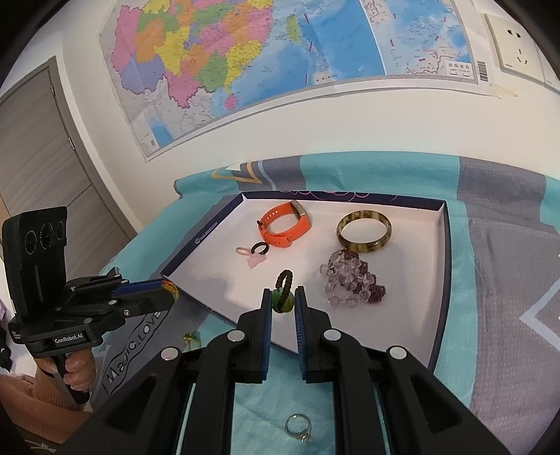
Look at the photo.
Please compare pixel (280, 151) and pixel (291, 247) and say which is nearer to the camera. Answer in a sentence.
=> That would be pixel (291, 247).
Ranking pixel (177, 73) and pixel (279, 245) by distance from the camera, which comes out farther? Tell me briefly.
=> Probably pixel (177, 73).
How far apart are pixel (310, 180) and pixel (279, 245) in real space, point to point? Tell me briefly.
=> Roughly 16.0 cm in a straight line.
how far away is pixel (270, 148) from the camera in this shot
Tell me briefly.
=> Roughly 37.5 cm.
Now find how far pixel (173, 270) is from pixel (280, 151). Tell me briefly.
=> About 27.2 cm.
